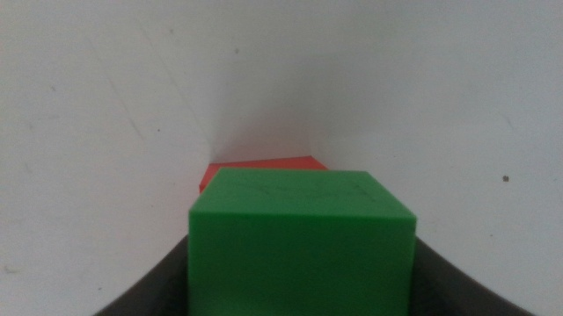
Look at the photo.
Prompt: Distance of the green cube at (302, 237) from the lens? A rough figure will do.
Response: 97 mm

Prompt: What distance is pixel (44, 82) from the camera at? A rough figure will do.
Response: 173 mm

Prompt: How far is it from pixel (44, 82) over to the green cube at (302, 237)? A rough figure will do.
Response: 142 mm

Prompt: Is pixel (226, 154) set back farther from the camera than pixel (210, 261)?
Response: Yes

Prompt: Along the viewing direction, how far away is pixel (385, 153)? A rough figure will do.
Response: 197 mm

